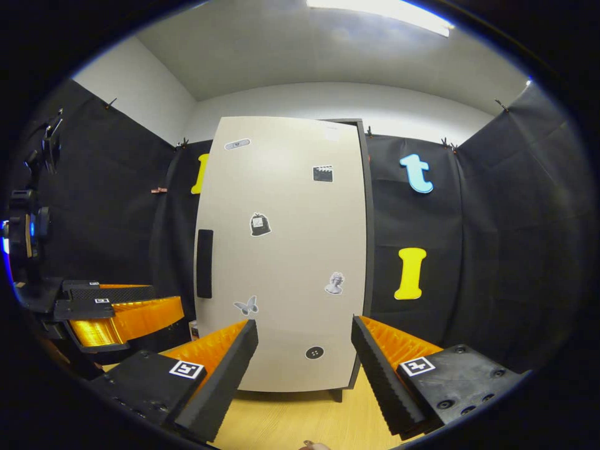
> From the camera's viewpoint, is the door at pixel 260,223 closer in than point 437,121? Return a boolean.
true
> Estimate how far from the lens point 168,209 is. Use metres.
approximately 1.021 m
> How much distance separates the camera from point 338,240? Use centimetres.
approximately 36.9 cm
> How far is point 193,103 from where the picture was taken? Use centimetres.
approximately 147.6 cm
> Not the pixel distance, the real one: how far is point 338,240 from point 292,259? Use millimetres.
approximately 96 mm
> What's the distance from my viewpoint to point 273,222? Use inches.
approximately 15.3 in
